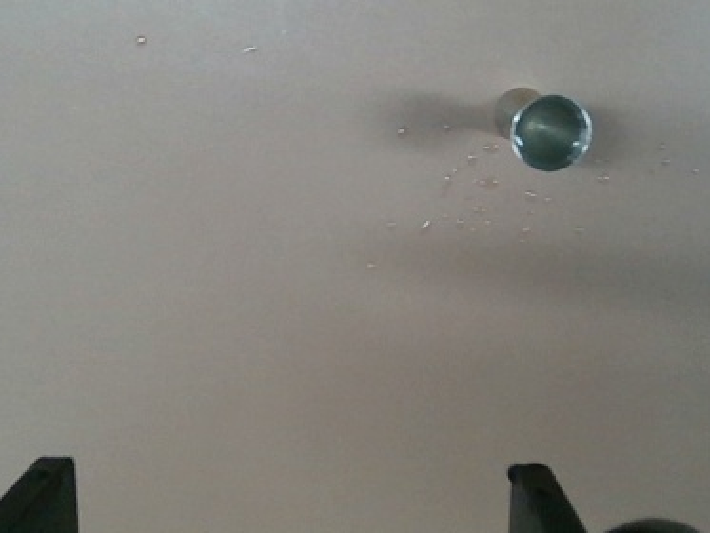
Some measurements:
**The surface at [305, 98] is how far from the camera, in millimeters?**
568 mm.

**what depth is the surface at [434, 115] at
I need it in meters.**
0.566 m.

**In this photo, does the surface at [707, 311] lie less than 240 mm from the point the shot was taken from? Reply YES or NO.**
NO.

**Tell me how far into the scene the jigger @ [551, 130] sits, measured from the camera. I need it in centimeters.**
45.6 cm.

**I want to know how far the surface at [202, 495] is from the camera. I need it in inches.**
26.9 in.

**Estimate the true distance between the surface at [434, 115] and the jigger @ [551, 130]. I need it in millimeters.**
129 mm.

